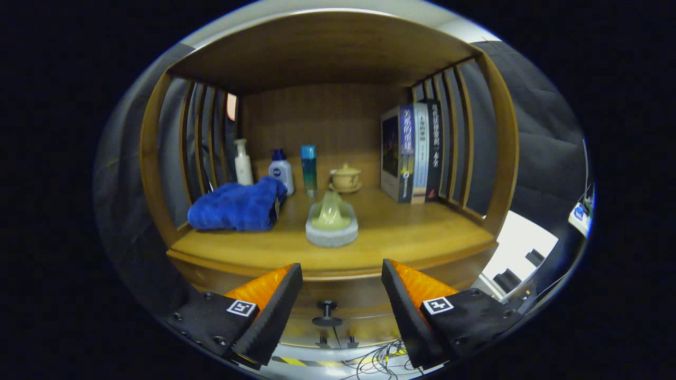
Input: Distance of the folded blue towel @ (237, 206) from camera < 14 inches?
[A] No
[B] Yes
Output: B
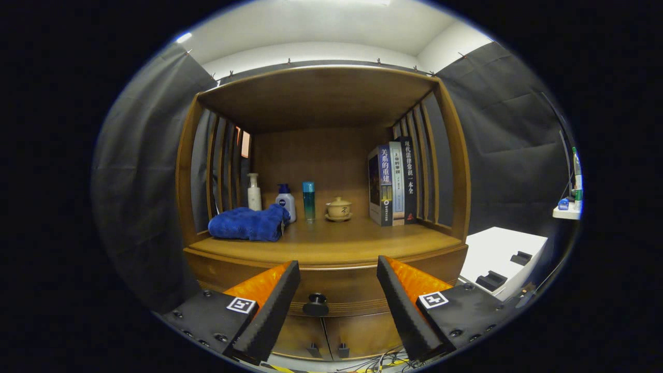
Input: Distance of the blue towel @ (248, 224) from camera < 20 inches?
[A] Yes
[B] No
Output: A
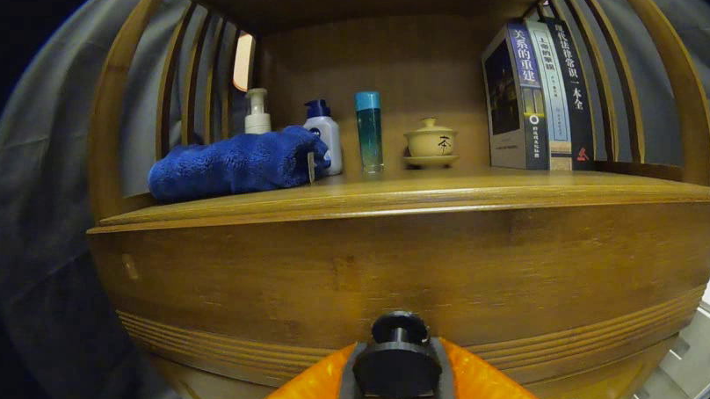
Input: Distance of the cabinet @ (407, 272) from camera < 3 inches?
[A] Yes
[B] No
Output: B
